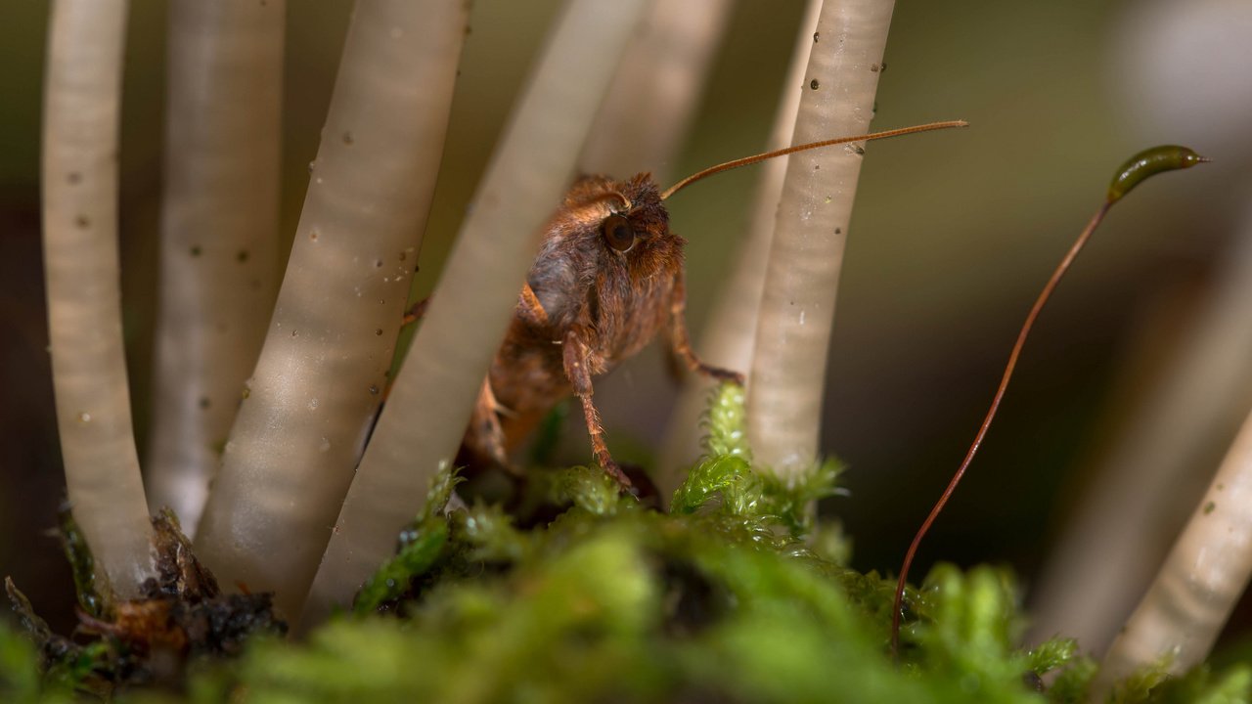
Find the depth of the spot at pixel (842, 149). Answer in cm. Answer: 4 cm
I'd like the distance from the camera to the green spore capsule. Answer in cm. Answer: 3 cm
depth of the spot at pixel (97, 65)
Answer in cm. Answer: 3 cm
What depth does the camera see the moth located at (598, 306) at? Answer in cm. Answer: 4 cm
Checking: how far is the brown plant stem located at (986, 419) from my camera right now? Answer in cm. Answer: 4 cm
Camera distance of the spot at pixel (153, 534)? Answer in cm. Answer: 4 cm
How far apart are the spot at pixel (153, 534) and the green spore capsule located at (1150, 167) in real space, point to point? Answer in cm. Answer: 3 cm
